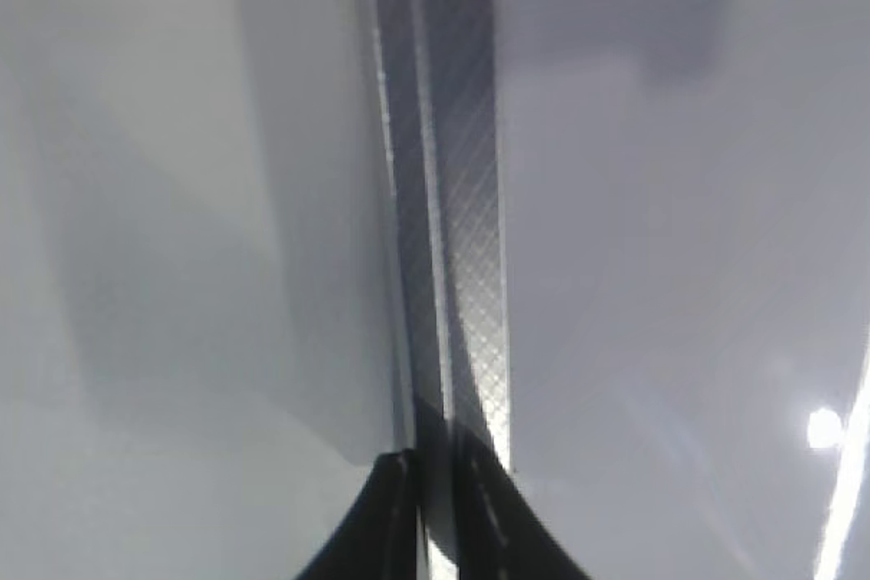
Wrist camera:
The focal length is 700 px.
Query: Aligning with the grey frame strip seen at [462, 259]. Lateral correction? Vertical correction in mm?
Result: Right 3 millimeters and up 44 millimeters.
